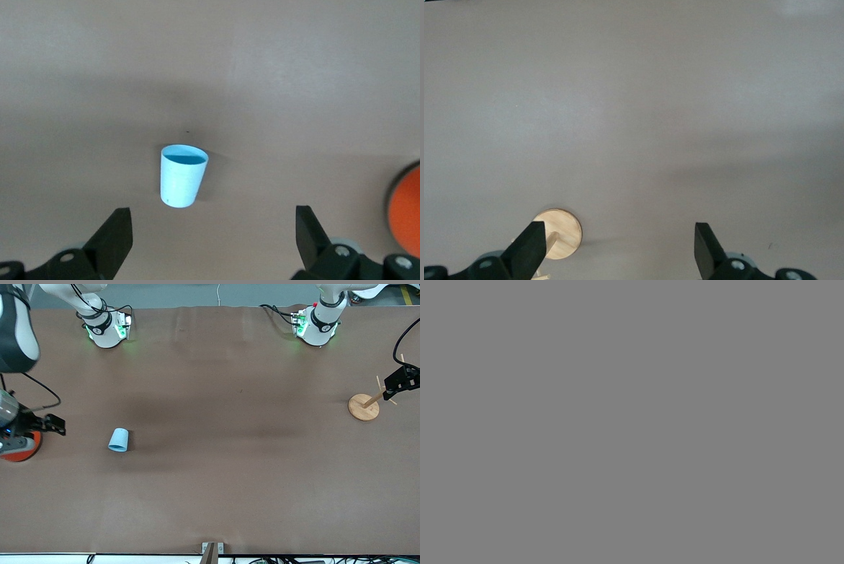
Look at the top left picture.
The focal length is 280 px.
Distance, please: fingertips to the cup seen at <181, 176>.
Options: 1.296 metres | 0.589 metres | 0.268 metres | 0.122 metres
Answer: 0.268 metres
